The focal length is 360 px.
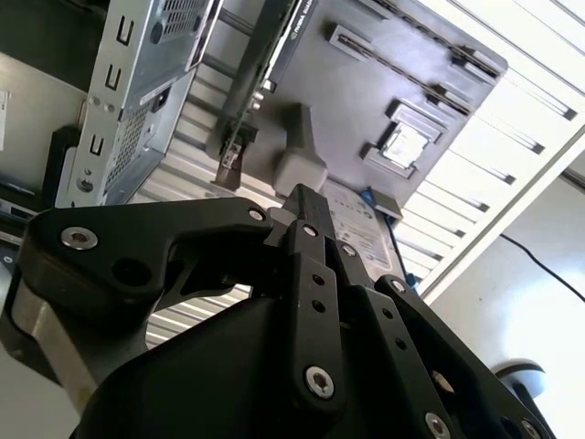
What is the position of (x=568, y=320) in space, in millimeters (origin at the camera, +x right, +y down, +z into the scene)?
(1325, 487, 1714)

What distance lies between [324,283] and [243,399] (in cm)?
3.8

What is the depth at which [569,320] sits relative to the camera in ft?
5.625

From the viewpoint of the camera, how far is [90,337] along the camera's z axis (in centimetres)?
6.5

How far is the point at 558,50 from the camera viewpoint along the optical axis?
1.044ft

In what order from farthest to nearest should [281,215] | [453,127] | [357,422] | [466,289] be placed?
[466,289] → [453,127] → [281,215] → [357,422]

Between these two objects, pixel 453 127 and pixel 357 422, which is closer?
pixel 357 422

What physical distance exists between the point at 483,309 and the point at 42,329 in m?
1.874

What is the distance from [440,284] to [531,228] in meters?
1.210

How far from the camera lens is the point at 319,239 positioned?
119 mm

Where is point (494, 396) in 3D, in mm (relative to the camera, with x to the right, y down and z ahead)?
(47, 41, 84)

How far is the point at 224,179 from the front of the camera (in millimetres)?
266

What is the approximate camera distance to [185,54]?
0.250 metres

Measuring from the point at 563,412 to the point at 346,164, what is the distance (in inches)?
101.21

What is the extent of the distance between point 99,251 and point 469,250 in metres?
0.446

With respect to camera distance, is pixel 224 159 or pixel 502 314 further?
pixel 502 314

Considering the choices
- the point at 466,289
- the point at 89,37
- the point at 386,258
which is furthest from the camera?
the point at 466,289

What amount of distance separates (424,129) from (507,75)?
0.087 meters

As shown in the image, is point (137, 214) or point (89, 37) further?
point (89, 37)

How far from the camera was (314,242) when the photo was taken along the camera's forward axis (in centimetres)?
11.5

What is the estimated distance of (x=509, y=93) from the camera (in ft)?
1.108

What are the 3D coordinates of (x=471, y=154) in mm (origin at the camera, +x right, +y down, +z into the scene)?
(185, -67, 370)

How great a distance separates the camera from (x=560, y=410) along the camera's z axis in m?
2.072
